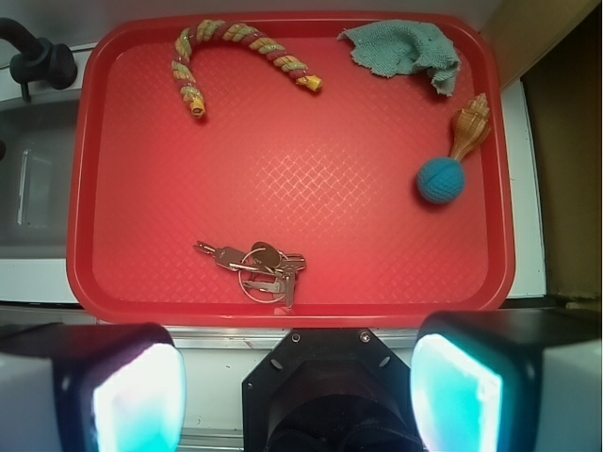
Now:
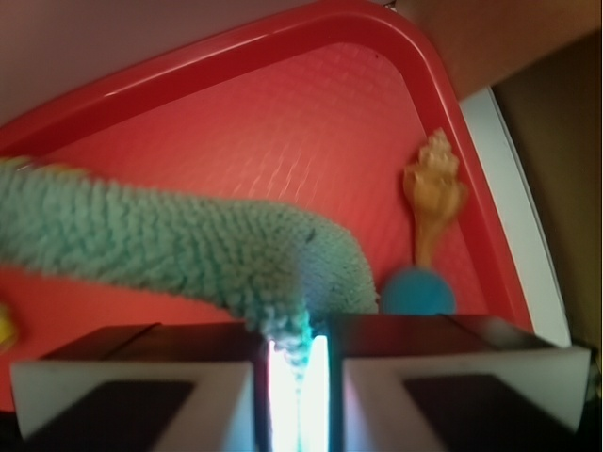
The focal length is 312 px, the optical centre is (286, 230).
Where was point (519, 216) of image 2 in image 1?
[525, 175]
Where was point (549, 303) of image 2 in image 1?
[534, 246]
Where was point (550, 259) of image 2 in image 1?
[541, 214]
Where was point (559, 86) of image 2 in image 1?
[561, 87]
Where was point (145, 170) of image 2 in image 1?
[310, 61]
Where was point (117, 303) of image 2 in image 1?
[264, 122]
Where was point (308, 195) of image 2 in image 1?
[394, 106]
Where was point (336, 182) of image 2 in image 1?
[413, 106]
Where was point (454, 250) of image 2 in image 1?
[473, 173]
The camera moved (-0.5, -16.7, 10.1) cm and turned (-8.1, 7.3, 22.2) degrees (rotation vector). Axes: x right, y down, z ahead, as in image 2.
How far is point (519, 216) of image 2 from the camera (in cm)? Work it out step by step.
Same point in image 1: (525, 175)
Lens distortion: too large to triangulate
Estimated depth ≈ 20.6 cm
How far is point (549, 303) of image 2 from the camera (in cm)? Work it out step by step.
Same point in image 1: (534, 246)
Lens distortion: too large to triangulate
Estimated depth ≈ 21.3 cm
